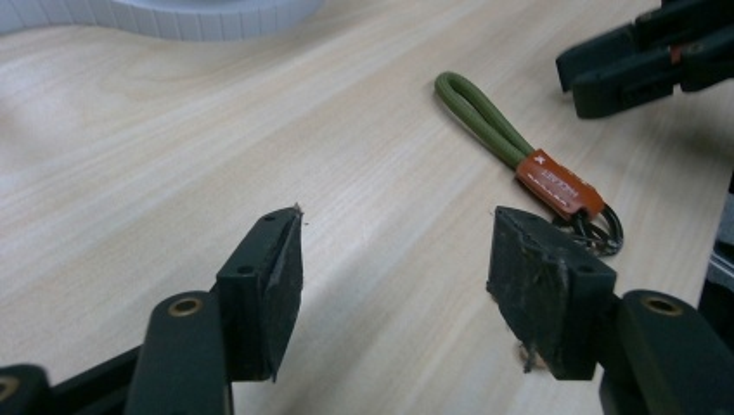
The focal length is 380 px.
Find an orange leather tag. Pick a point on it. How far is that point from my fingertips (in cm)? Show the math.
Where the fingertips would meet: at (399, 232), depth ≈ 11.4 cm
Orange leather tag: at (570, 194), depth ≈ 16.6 cm
Ahead = object depth − fingertip depth = 16.6 − 11.4 = 5.2 cm
Right of the fingertips ≈ 8.1 cm
Down from the fingertips ≈ -1.3 cm
Straight-line distance = √(ahead² + right² + down²) = √(5.2² + 8.1² + (-1.3)²) = 9.7 cm
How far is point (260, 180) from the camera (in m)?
0.155
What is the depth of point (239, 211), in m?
0.145
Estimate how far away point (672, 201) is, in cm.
19.7
